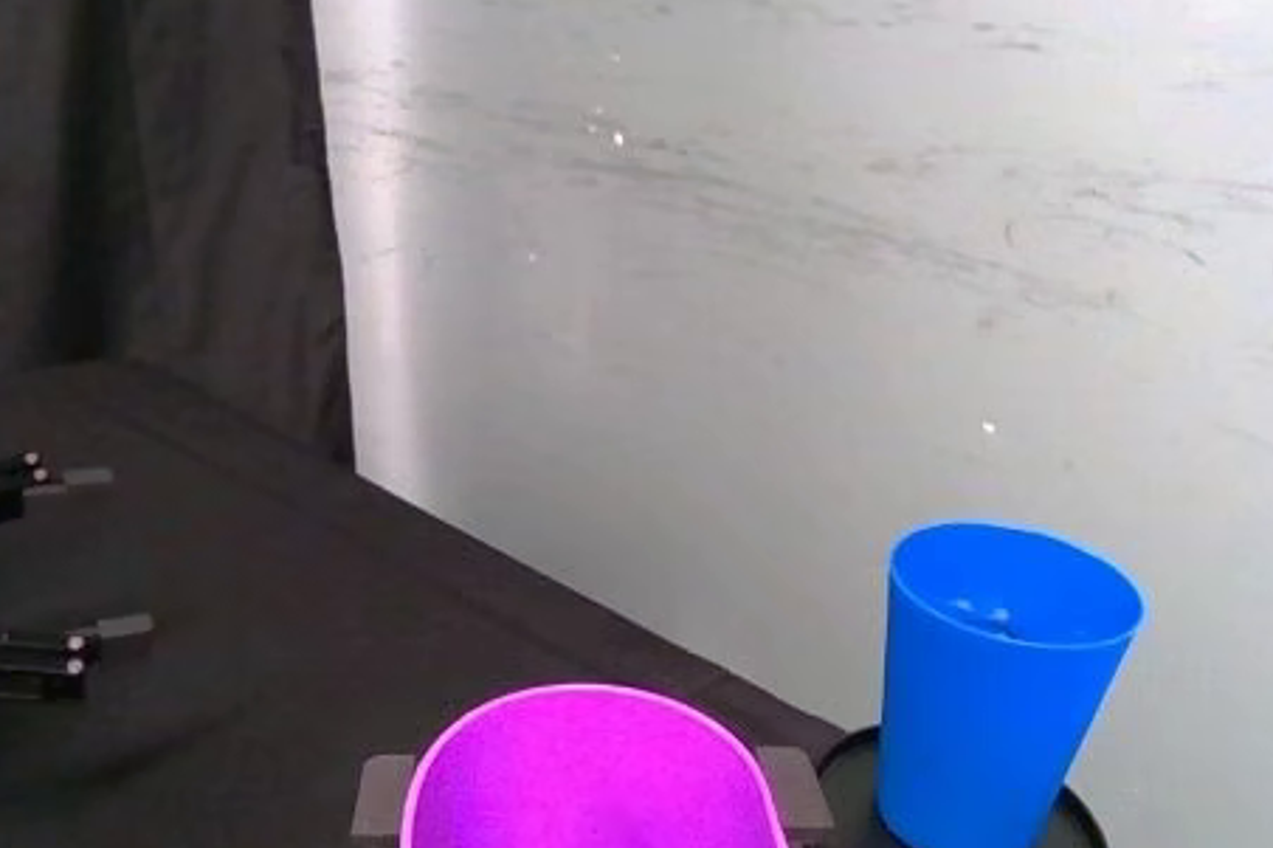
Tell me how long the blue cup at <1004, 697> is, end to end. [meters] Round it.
About 0.10m, I think.
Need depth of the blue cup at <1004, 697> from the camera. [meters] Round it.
The blue cup at <1004, 697> sits about 0.27m away.
